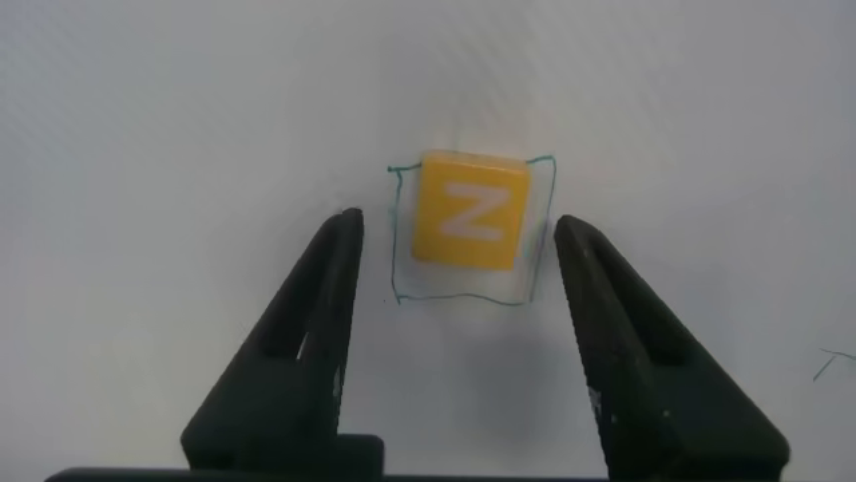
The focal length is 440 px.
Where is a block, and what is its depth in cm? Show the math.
Location: (474, 186)
Edges: (464, 266), (478, 155)
Size in pixels = sqrt((478 - 464)**2 + (266 - 155)**2) = 112 px
Actual size ~ 3.4 cm
Depth = focal length * actual size / size in pixels = 440 * 3.4 / 112 = 13.4 cm
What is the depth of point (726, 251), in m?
0.14
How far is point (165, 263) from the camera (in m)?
0.15
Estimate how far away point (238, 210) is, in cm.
14.2
